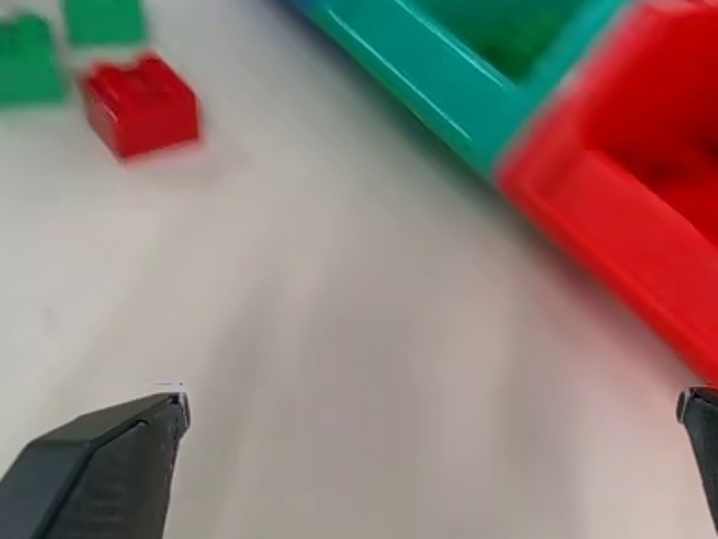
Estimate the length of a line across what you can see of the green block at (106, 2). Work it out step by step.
Actual size: about 3.2 cm
Edge pixels: (62, 5), (142, 1)
Size in the image = sqrt((142 - 62)^2 + (5 - 1)^2) = 80 px
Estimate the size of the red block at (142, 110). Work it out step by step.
Actual size: about 3.2 cm
Edge pixels: (132, 66), (152, 150)
Size in the image = sqrt((152 - 132)^2 + (150 - 66)^2) = 86 px
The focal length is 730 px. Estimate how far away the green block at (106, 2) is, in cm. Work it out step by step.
Distance from the camera = focal length * actual size / size in the image = 730 * 3.2 / 80 = 29.2 cm
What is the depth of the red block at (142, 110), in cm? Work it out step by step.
Distance from the camera = focal length * actual size / size in the image = 730 * 3.2 / 86 = 27.2 cm
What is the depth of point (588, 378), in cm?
21.5
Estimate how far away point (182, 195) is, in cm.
25.5
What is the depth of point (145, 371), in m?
0.201
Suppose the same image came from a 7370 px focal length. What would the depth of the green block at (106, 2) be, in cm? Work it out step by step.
Distance from the camera = focal length * actual size / size in the image = 7370 * 3.2 / 80 = 294.8 cm
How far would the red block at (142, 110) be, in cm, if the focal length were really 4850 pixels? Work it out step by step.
Distance from the camera = focal length * actual size / size in the image = 4850 * 3.2 / 86 = 180.5 cm
